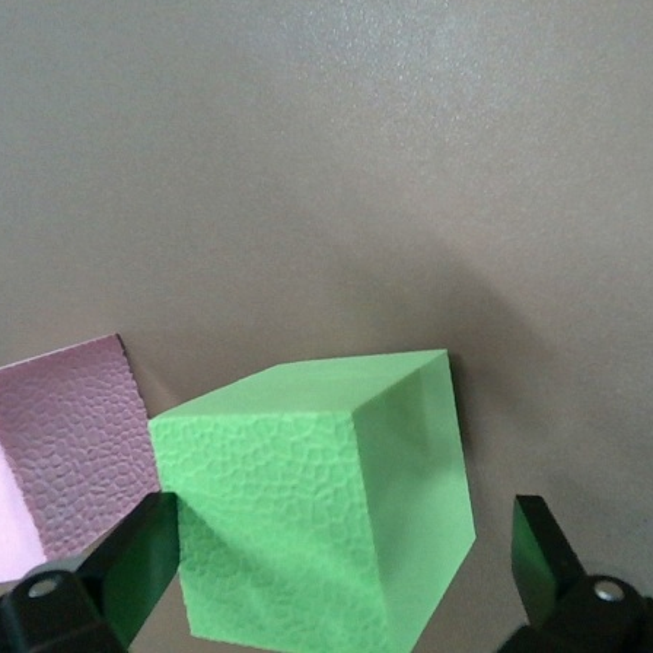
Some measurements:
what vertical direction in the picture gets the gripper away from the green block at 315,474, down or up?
down

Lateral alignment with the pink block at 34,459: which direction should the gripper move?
left

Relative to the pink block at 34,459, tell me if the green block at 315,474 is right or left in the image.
right

